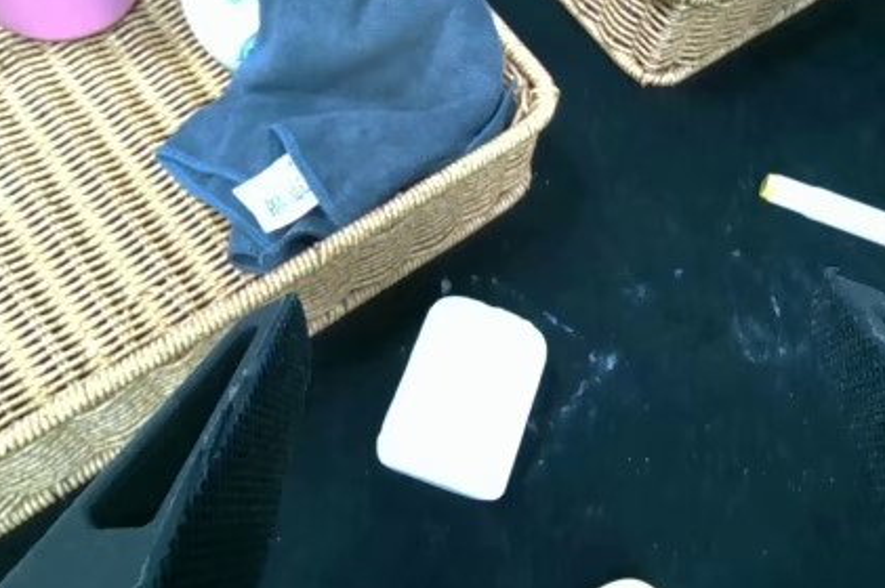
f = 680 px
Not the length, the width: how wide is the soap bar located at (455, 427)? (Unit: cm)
approx. 5.8 centimetres
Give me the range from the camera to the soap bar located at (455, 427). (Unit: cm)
approx. 29.8 centimetres
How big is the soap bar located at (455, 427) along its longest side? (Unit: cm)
approx. 8.4 centimetres
